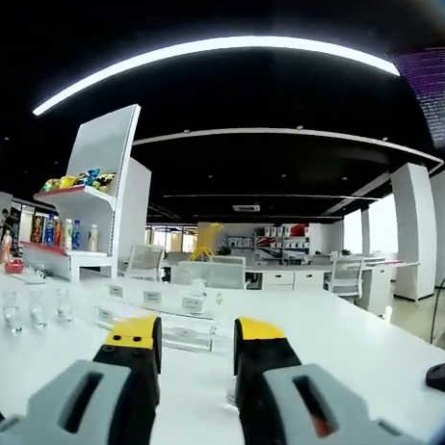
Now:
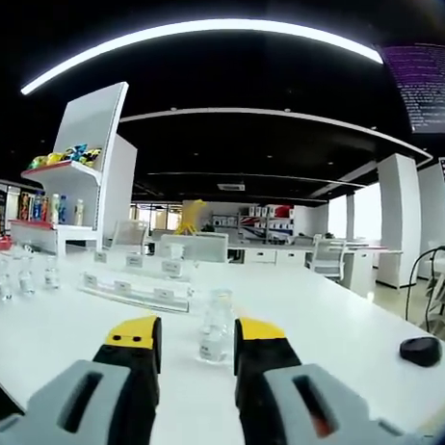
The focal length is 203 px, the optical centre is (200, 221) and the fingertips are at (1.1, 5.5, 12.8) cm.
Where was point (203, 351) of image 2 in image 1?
[230, 398]
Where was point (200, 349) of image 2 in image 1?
[227, 396]
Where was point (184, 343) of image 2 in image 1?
[208, 389]
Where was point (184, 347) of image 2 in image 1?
[208, 394]
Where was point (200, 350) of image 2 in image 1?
[227, 397]
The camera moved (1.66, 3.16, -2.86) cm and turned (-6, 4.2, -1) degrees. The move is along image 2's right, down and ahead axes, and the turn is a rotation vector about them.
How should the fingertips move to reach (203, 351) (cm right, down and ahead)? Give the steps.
In image 1: (230, 398)
Lens distortion: too large to triangulate
Estimated depth ≈ 25.0 cm
Right of the camera ≈ 0.5 cm
Down from the camera ≈ 18.7 cm
From the fingertips = (right, down, depth) - fingertips = (0.5, 18.7, 25.0) - (1.1, 5.5, 12.8) = (-0.6, 13.2, 12.2) cm
Between the fingers? no
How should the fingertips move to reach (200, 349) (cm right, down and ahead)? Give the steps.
In image 1: (227, 396)
Lens distortion: too large to triangulate
Estimated depth ≈ 25.5 cm
Right of the camera ≈ 0.1 cm
Down from the camera ≈ 18.7 cm
From the fingertips = (right, down, depth) - fingertips = (0.1, 18.7, 25.5) - (1.1, 5.5, 12.8) = (-1.0, 13.2, 12.7) cm
Between the fingers? no
